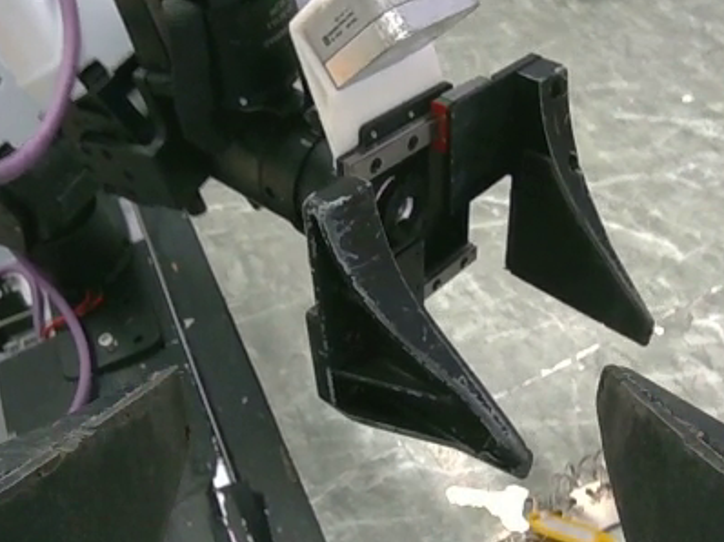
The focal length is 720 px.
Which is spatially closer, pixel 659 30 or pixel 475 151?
pixel 475 151

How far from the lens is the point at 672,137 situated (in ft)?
1.93

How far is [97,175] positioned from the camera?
0.37 meters

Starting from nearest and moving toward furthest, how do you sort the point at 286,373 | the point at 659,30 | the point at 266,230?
the point at 286,373 → the point at 266,230 → the point at 659,30

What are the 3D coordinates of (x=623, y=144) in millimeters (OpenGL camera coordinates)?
(220, 106, -590)

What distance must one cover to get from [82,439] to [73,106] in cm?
26.8

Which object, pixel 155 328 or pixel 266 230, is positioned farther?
pixel 266 230

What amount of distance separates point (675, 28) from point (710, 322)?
0.36m

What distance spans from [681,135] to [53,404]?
52.9 cm

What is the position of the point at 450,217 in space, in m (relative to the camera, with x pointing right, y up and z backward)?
(0.037, 0.022, -0.302)

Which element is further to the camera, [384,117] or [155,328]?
[155,328]

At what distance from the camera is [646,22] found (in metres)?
0.70

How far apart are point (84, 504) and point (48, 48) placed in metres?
0.27

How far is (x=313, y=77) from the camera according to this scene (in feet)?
0.79

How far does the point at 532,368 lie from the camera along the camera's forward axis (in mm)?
466

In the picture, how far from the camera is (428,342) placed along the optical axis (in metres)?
0.25

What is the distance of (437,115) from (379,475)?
249 millimetres

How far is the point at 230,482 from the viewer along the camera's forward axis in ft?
1.46

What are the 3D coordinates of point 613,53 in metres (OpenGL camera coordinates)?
(0.241, 0.208, -0.674)

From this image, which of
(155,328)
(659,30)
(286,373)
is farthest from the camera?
(659,30)

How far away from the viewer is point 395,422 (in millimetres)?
275

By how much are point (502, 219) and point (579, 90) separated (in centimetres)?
17.8

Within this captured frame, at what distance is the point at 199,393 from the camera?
0.49 metres
